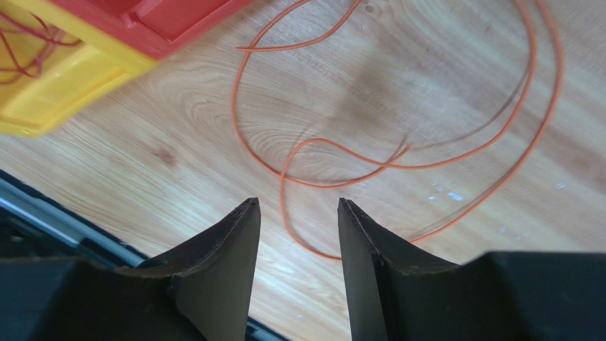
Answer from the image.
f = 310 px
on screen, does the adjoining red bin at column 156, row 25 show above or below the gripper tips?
Above.
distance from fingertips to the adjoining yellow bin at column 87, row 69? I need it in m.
Roughly 0.130 m.
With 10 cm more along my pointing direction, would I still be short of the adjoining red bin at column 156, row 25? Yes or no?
No.
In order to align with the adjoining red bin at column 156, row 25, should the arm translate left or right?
Left.
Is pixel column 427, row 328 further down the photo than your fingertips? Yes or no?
Yes.
